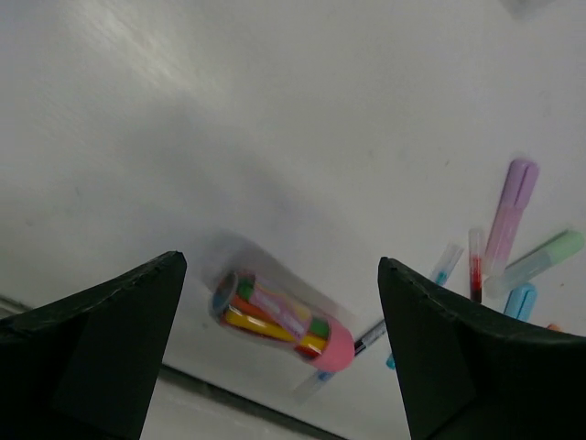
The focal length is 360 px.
Question: is the lilac highlighter at (524,171) over 1 centimeter wide
True or false?
Answer: true

Question: Whats the length of the lilac highlighter at (524,171)
Answer: 11.8 centimeters

Question: Report the depth value at the lilac highlighter at (524,171).
Answer: 33.3 centimeters

Question: How far off is the blue highlighter at (524,297) from whoever took this picture?
Answer: 39.1 centimeters

